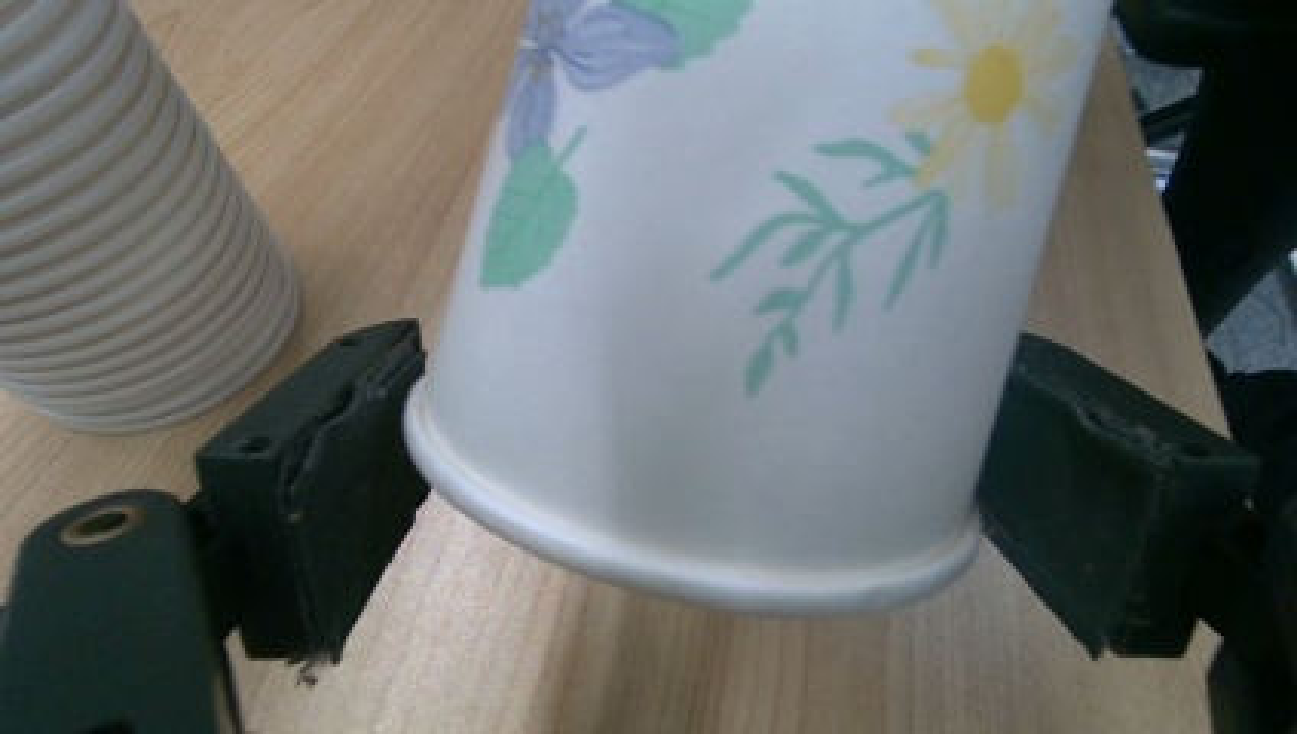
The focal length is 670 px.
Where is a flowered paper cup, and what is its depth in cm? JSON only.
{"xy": [698, 411], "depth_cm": 6.3}
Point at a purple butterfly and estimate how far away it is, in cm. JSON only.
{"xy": [607, 41], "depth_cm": 6.0}
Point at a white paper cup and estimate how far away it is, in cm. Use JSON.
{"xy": [151, 292], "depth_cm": 14.0}
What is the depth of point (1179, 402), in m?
0.183
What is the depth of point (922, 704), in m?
0.141
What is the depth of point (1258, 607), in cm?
6.4
